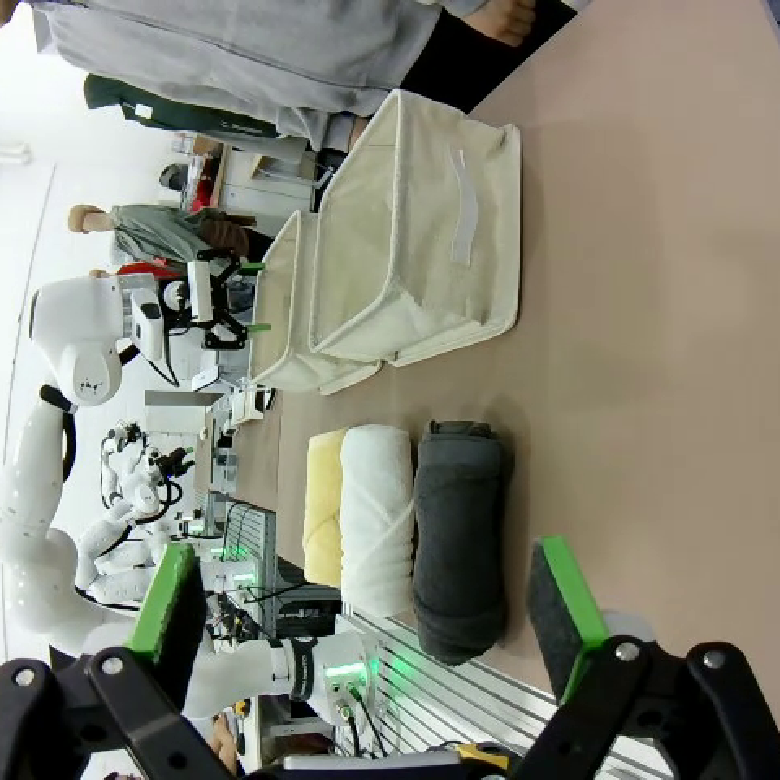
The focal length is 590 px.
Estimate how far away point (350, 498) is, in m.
0.661
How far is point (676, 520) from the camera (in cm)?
33.8
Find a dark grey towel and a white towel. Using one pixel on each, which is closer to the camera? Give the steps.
Dark grey towel: pixel (460, 592), depth ≈ 46.8 cm
White towel: pixel (377, 504), depth ≈ 64.1 cm
Compare the depths: 46.8 < 64.1
Closer: dark grey towel
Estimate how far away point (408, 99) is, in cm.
50.1
